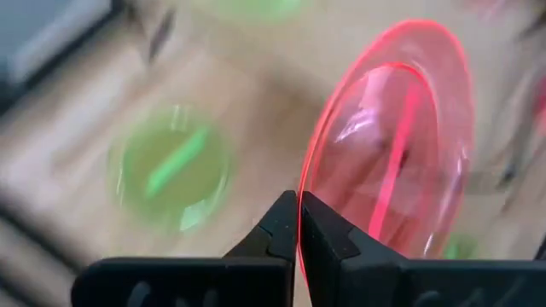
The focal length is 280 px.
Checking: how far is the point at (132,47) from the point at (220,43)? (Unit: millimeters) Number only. 122
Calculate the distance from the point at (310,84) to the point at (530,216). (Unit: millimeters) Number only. 449
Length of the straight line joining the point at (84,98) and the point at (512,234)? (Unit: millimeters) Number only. 696
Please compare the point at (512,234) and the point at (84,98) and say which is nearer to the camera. point at (84,98)
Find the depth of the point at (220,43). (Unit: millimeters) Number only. 412
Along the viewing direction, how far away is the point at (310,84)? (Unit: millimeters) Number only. 431
